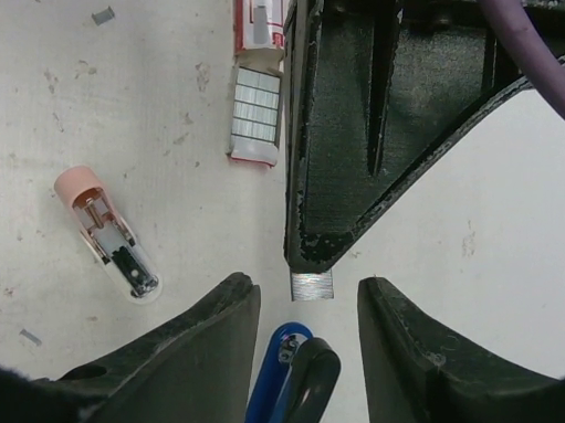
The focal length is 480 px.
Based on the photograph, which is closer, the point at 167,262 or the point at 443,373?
the point at 443,373

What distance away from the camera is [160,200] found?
34.4 cm

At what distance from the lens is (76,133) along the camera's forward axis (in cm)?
32.4

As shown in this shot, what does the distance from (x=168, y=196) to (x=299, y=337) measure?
0.481ft

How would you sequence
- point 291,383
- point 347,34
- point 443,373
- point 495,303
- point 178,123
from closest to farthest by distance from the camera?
point 443,373 → point 347,34 → point 291,383 → point 178,123 → point 495,303

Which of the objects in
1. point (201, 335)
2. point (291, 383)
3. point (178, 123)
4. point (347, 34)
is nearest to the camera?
point (201, 335)

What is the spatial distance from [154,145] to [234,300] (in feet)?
0.829

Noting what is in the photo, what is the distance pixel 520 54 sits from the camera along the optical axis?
105 mm

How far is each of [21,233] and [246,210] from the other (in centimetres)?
14.9

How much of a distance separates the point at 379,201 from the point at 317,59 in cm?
4.3

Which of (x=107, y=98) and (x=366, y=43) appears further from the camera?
(x=107, y=98)

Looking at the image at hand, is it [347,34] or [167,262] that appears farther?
[167,262]

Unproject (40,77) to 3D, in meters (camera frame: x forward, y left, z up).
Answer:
(0.316, 0.153, 0.085)

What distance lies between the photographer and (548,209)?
1.694 feet

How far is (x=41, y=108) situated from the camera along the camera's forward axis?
316 millimetres

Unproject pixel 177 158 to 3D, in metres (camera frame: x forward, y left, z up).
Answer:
(0.350, 0.074, 0.038)

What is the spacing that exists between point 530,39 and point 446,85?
3.2cm

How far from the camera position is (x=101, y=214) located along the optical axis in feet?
0.985

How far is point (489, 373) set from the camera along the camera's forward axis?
6.9cm

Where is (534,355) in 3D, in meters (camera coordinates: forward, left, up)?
(0.498, -0.275, -0.157)

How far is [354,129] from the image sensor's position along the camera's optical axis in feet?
0.441

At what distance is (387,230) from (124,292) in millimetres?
224

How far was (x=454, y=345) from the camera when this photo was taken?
0.280ft
